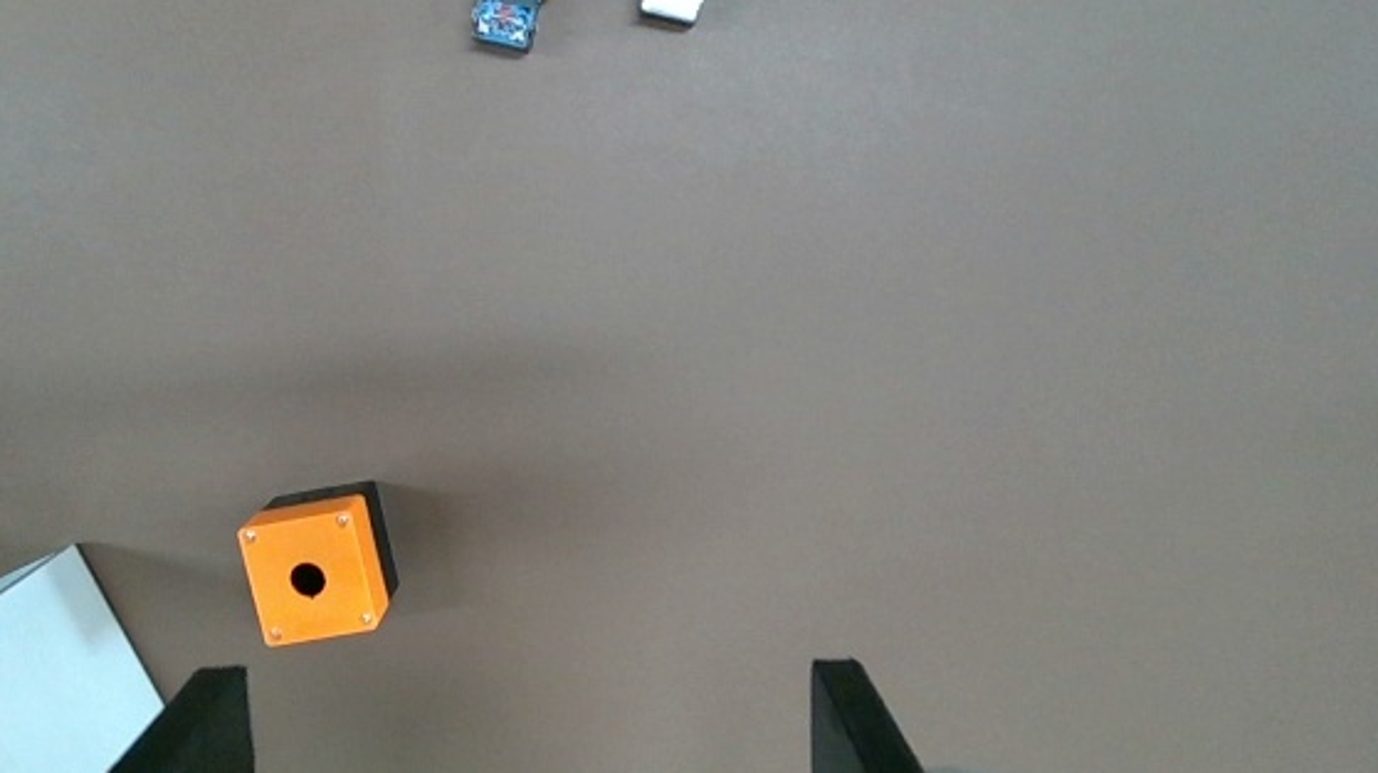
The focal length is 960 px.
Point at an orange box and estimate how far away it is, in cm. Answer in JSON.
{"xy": [317, 551], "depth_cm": 58.1}
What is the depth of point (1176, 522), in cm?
63.3
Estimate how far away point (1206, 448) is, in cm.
62.5
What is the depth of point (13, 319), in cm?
62.4
